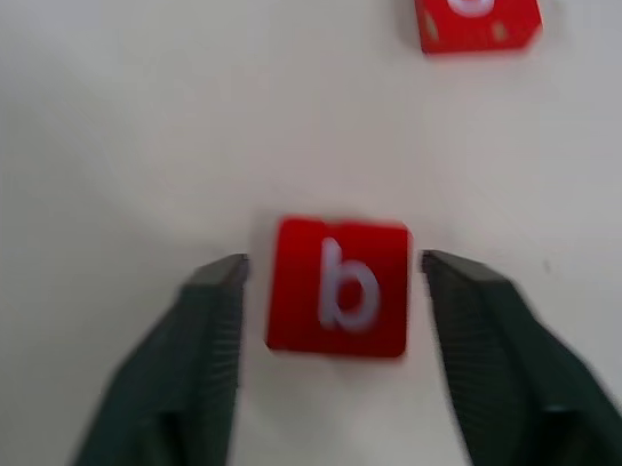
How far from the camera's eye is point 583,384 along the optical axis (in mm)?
64

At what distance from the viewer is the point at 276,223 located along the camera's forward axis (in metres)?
0.13

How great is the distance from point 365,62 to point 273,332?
8.7cm

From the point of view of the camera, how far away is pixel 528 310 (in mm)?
72

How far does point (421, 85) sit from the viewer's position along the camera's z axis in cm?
13.6

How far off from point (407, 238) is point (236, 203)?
1.97 inches

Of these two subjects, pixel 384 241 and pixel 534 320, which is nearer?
pixel 534 320

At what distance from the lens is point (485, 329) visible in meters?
0.07

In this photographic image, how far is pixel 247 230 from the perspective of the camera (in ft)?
0.42

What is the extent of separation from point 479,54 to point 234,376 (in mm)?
115

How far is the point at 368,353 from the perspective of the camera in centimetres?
10.2

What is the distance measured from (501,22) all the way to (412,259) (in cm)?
7.2

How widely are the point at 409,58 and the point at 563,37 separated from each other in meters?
0.05

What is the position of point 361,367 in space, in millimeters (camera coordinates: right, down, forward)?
(13, 33, 113)

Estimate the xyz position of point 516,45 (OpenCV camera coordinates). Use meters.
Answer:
(0.060, -0.055, 0.131)

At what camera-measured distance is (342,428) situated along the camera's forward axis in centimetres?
10.2

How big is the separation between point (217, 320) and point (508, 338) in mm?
45

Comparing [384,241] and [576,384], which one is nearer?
[576,384]

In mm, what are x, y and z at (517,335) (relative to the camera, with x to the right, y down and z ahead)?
(31, 15, 67)

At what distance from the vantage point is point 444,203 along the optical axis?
0.13 meters

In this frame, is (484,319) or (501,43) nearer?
(484,319)
